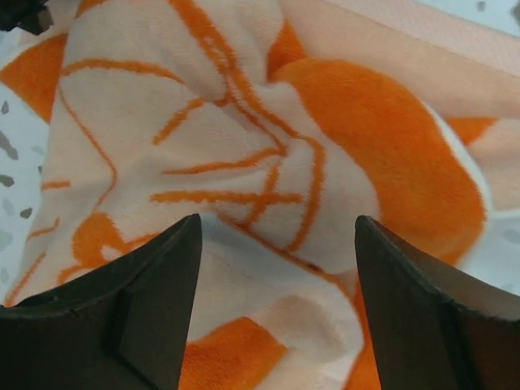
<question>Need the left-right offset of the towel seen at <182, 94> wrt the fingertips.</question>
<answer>3.9 cm to the left</answer>
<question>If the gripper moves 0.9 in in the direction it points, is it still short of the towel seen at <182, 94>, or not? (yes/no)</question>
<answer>yes</answer>
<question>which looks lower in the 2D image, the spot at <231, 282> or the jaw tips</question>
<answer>the spot at <231, 282></answer>
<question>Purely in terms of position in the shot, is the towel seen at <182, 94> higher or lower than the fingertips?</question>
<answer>higher</answer>
